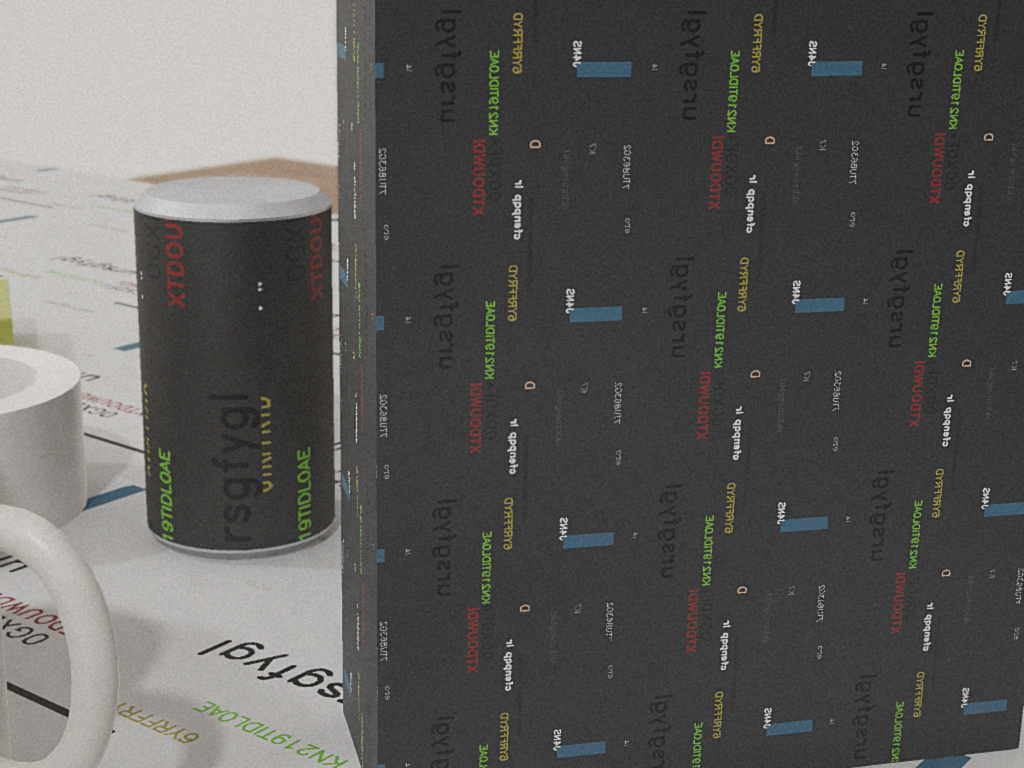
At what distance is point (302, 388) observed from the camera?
0.558 metres

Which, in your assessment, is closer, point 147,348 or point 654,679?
point 654,679

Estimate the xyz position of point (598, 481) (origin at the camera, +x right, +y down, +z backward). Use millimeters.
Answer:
(21, 23, -396)

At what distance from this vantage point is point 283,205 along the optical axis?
54.0cm

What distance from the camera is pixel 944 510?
0.421 m

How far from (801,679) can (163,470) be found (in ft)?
0.789

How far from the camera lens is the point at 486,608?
39.8 cm

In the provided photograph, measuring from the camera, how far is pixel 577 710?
0.412 m

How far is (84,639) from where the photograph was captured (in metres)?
0.351

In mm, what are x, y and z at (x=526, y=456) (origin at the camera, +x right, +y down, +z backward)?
(3, 17, -390)

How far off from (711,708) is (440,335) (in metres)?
0.123

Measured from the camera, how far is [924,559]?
42.4 cm

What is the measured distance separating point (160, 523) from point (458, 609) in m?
0.205

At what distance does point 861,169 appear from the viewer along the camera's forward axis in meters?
0.390

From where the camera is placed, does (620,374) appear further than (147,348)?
No

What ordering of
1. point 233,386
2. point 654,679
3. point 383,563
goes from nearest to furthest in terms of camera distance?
point 383,563 → point 654,679 → point 233,386

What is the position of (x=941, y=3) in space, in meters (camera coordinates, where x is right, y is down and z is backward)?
(0.099, -0.088, -0.384)

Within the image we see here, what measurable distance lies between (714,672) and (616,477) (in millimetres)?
60

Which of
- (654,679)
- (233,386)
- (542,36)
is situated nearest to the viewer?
(542,36)

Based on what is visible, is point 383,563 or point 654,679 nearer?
point 383,563

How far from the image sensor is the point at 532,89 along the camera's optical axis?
0.366 metres

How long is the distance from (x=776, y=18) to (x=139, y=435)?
400 millimetres
